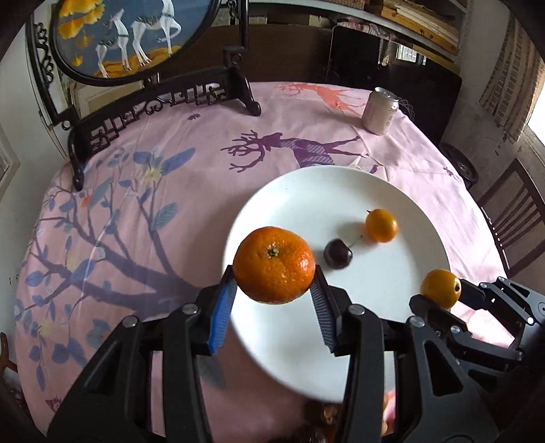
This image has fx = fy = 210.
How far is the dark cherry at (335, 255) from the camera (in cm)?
20.2
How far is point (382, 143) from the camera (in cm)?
35.4
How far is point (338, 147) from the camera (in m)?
0.324
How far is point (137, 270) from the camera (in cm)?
19.2
